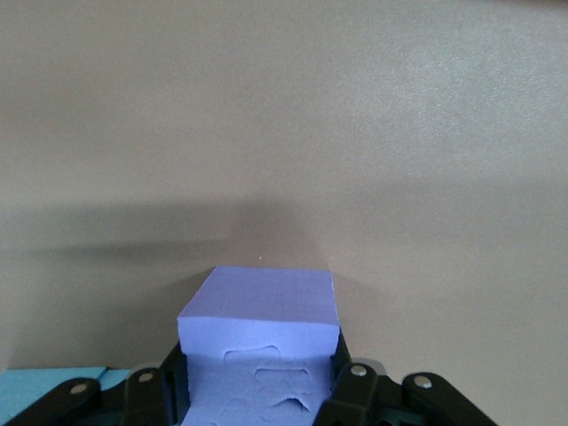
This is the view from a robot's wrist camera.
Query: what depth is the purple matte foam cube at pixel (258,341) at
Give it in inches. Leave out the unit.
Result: 5.0
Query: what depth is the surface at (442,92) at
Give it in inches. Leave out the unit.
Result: 6.4
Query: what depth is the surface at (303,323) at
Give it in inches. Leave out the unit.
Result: 4.9
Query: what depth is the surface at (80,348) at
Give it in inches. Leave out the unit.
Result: 7.5
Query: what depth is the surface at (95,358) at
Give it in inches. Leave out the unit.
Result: 7.5
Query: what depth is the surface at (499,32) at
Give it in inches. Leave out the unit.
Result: 6.1
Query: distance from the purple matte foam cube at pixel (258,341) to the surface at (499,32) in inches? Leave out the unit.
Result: 6.8
